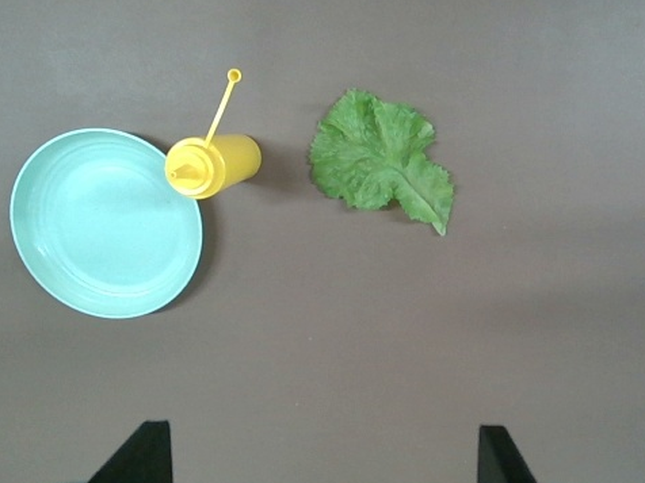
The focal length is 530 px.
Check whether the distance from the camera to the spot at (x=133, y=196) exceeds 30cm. Yes
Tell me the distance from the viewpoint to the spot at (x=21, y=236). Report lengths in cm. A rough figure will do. 57cm
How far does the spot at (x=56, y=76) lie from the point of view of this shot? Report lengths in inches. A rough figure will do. 22in
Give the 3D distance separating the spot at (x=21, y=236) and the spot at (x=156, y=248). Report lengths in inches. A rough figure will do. 5in
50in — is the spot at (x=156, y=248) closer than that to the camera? Yes
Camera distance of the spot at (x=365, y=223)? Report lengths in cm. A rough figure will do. 55cm
